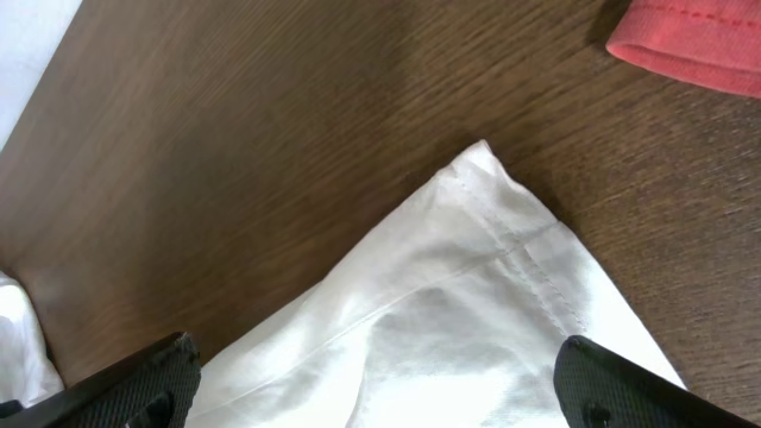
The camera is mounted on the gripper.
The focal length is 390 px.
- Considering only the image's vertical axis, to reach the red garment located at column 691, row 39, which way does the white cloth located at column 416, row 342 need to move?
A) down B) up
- B)
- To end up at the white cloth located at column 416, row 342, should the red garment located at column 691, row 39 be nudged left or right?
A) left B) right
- A)
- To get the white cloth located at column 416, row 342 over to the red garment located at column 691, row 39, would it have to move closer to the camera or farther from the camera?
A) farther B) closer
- B)
